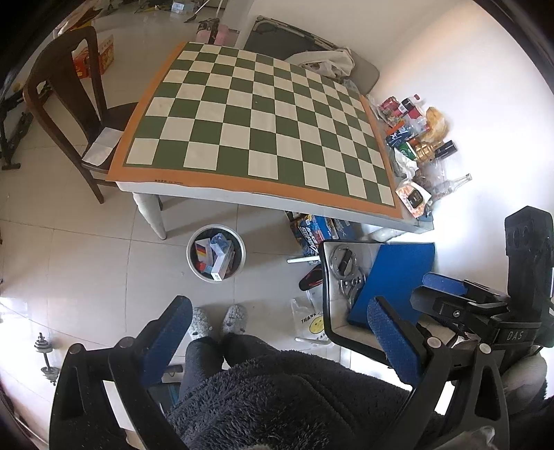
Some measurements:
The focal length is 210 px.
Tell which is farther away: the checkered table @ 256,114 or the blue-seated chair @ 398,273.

The blue-seated chair.

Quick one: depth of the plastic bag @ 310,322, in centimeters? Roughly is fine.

Around 113 cm.

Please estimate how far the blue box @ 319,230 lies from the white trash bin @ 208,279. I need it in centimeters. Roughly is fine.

Around 61 cm.

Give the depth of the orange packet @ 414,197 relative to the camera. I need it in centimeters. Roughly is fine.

Around 67 cm.

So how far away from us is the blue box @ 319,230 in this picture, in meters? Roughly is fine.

Around 1.10 m.

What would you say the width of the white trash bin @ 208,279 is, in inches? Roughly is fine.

Around 10 in.

